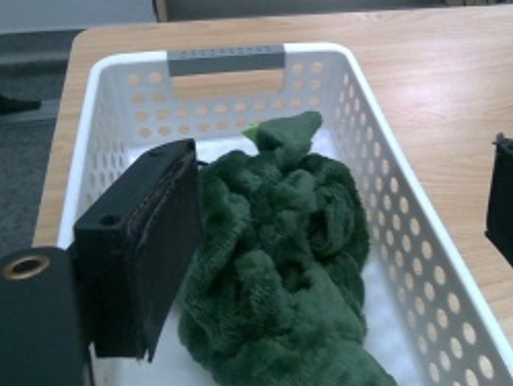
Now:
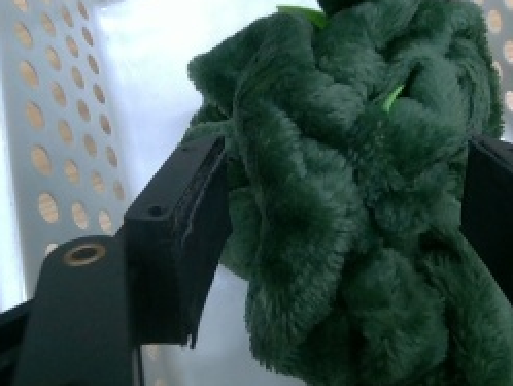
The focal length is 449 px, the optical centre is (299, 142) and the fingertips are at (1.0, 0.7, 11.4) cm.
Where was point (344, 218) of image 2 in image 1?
[240, 220]
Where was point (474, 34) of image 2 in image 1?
[346, 182]
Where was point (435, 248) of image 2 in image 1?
[292, 265]
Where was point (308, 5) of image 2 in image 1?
[253, 152]
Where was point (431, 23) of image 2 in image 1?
[314, 166]
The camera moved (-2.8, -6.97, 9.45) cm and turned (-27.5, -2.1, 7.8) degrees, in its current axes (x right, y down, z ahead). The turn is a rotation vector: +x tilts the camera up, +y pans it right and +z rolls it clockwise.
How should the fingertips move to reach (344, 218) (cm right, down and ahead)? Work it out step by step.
Match in image 1: (240, 220)
Lens distortion: small
Corrected for the turn = (240, 220) rotated by (27.5, 2.1, -7.8) degrees = (252, 7)
Disparity in y = 7 - 218 = -211 px
Pixels from centre = 7 - 142 = -135 px
Depth = (focal length · move down - pixels from centre · move ahead) / disparity = (449 · (-6.97) - (-135) · 9.45) / (-211) = (-3129.53 - (-1275.75)) / (-211) = -1853.78 / (-211) = 8.8 cm
Right of the camera = (x - centre x) · depth / focal length = (344 - 299) · 8.8 / 449 = 0.9 cm
Down from the camera = (y - centre y) · depth / focal length = (218 - 142) · 8.8 / 449 = 1.5 cm
Offset = (right, down, depth) - fingertips = (0.9, 1.5, 8.8) - (1.0, 0.7, 11.4) = (-0.1, 0.8, -2.6) cm
Would closing now pinch that exact spot? maybe
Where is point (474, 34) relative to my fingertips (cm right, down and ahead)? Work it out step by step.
Match in image 1: (346, 182)
Lens distortion: small
Corrected for the turn = (346, 182) rotated by (27.5, 2.1, -7.8) degrees = (357, -52)
Disparity in x = 357 - 474 = -117 px
Pixels from centre = 357 - 299 = 58 px
Depth = (focal length · move right - pixels from centre · move ahead) / disparity = (449 · (-2.8) - 58 · 9.45) / (-117) = (-1257.2 - 548.1) / (-117) = -1805.3 / (-117) = 15.4 cm
Right of the camera = (x - centre x) · depth / focal length = (474 - 299) · 15.4 / 449 = 6.0 cm
Down from the camera = (y - centre y) · depth / focal length = (34 - 142) · 15.4 / 449 = -3.7 cm
Offset = (right, down, depth) - fingertips = (6.0, -3.7, 15.4) - (1.0, 0.7, 11.4) = (5.0, -4.4, 4.0) cm
Would closing now pinch that exact spot? no
